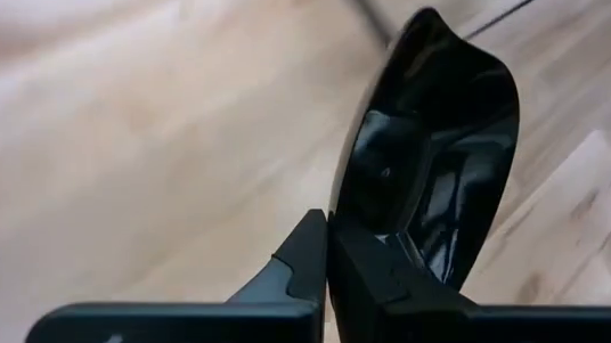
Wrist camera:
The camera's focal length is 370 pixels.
Operator: How much further away from here is point x=326, y=48 than the mini plate at x=430, y=163?
A. 86 millimeters
B. 347 millimeters
C. 173 millimeters
D. 43 millimeters
Robot: C.
Operator: How far do you reckon point x=326, y=48 is from the mini plate at x=430, y=163?
A. 356 millimeters
B. 201 millimeters
Robot: B.
Operator: Need to know the nearer one: point x=244, y=221 or point x=414, y=120.
A. point x=414, y=120
B. point x=244, y=221
Robot: A.
Operator: Need the camera-distance difference: point x=45, y=146 minus point x=407, y=264.
A. 71 millimeters
B. 33 millimeters
C. 322 millimeters
D. 151 millimeters
Robot: D.
